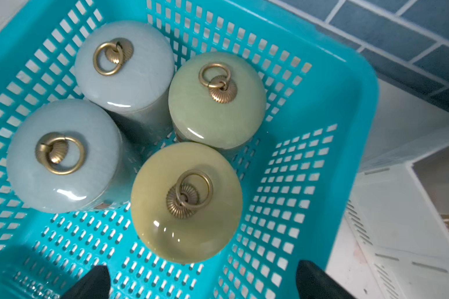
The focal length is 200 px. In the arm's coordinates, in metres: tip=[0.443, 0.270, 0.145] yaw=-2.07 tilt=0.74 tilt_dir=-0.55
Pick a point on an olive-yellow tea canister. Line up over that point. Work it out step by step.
Olive-yellow tea canister: pixel (185, 229)
Where the gripper would land: (194, 254)
Offset right in the picture ≈ -0.006 m
Offset up in the picture ≈ 0.015 m
Picture right, in the arm's axes = (cos(yaw), sin(yaw)) = (cos(-2.07), sin(-2.07)) = (-0.479, -0.878)
Picture up, in the arm's axes = (-sin(yaw), cos(yaw)) = (0.878, -0.479)
Move = offset right × picture right + offset up × picture up = -0.006 × (-0.479, -0.878) + 0.015 × (0.878, -0.479) = (0.016, -0.002) m
Target = tip + move = (0.443, 0.270) + (0.016, -0.002) = (0.459, 0.268) m
Length of the move = √(0.016² + (-0.002)²) = 0.016 m
Lined up before the move (within 0.02 m)? 0.016 < 0.02, so yes
